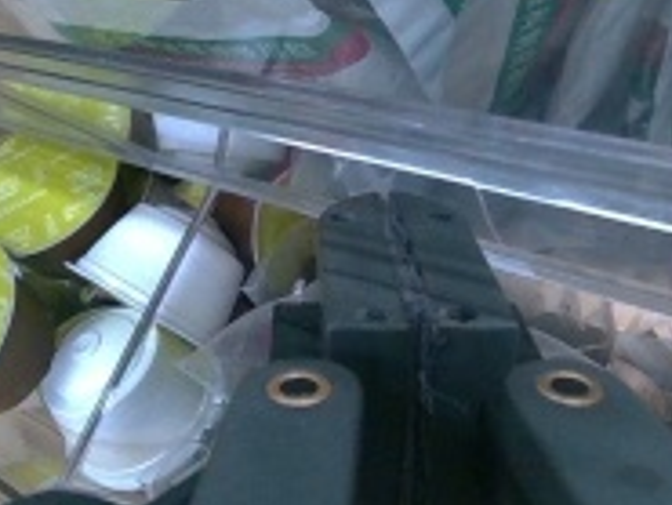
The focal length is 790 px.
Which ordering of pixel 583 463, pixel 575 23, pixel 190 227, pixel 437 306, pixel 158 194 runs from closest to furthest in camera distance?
1. pixel 583 463
2. pixel 437 306
3. pixel 575 23
4. pixel 190 227
5. pixel 158 194

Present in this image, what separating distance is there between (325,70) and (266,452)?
5.3 centimetres

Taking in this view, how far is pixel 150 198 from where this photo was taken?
23.7cm

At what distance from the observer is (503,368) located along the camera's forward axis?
81 millimetres

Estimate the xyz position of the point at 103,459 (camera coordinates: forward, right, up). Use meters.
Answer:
(0.212, -0.062, -0.055)

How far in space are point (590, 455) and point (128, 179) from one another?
19.8 cm

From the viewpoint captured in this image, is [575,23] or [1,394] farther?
[1,394]

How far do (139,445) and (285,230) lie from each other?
7.1 cm

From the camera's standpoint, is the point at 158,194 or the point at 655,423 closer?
the point at 655,423

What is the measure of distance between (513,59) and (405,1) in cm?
1.7

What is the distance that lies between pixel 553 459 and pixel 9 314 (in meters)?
0.178

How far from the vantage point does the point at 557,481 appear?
2.44 inches

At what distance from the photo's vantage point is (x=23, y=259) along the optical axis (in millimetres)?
224

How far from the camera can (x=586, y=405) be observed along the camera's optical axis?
0.070 metres

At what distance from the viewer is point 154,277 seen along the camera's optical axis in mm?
212

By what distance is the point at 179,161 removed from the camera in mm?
178

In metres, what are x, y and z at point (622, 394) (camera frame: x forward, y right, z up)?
(0.072, 0.026, -0.013)

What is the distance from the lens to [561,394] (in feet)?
0.238

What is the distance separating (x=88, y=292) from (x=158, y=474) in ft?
0.187

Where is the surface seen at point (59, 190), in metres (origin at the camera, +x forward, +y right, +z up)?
(0.234, -0.083, 0.019)

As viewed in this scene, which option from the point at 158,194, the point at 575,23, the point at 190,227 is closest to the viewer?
the point at 575,23

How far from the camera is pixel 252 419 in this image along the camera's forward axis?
0.069 m

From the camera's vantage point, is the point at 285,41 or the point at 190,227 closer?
the point at 285,41
